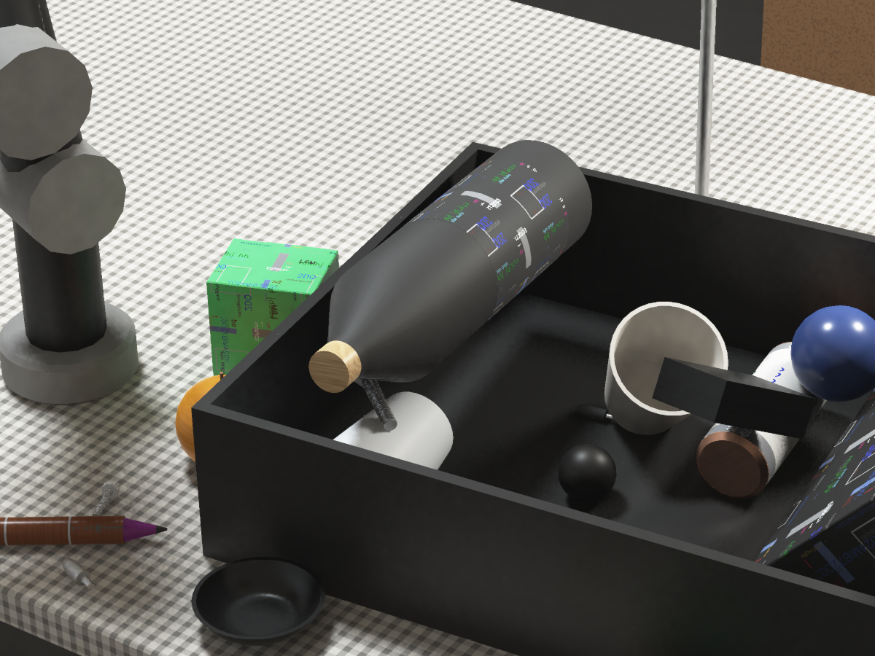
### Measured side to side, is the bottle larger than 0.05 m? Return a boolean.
true

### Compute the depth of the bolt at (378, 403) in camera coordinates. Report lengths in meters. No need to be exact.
It's roughly 1.8 m from the lens.

